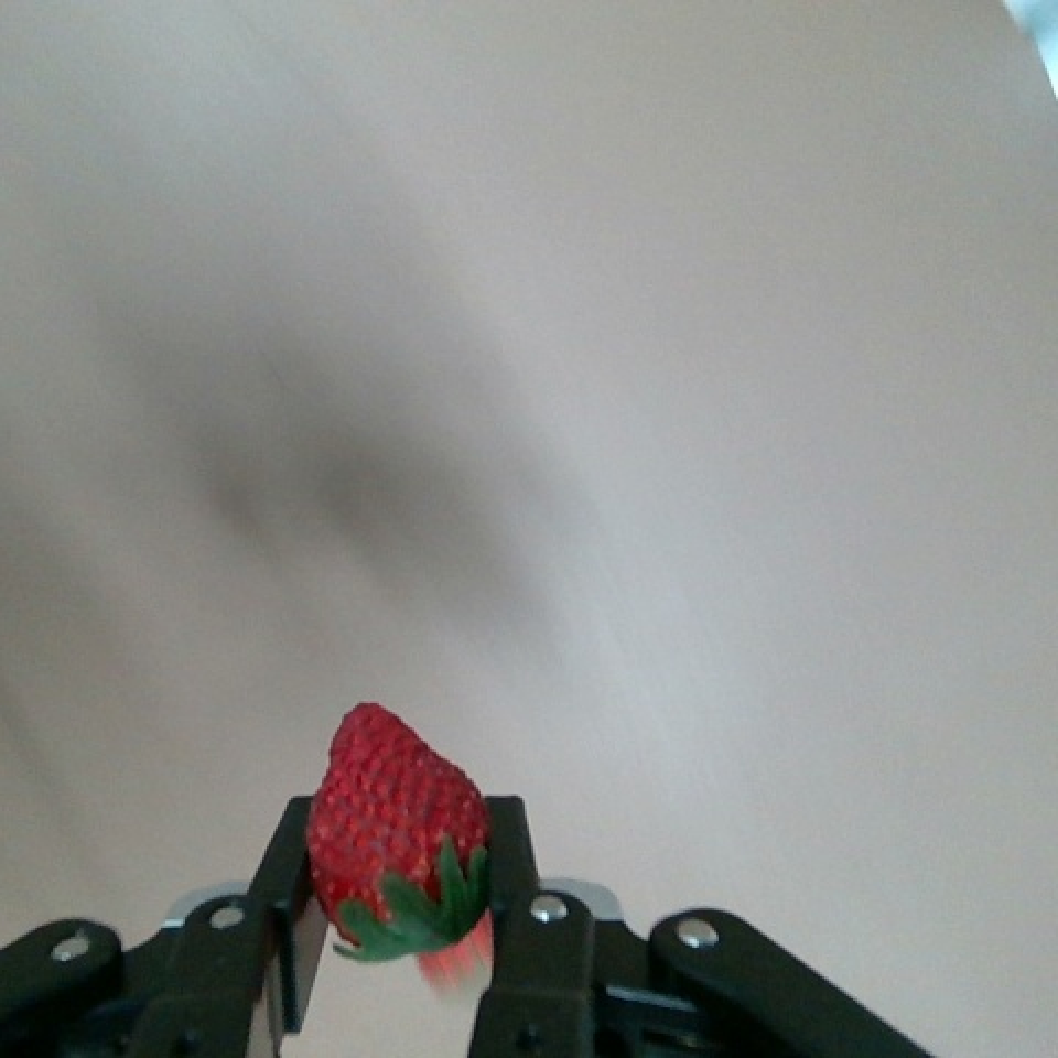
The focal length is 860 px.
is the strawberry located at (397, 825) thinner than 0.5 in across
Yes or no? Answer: No
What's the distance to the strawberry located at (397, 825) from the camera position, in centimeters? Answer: 13.4 cm
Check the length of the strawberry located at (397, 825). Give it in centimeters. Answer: 4.0 cm
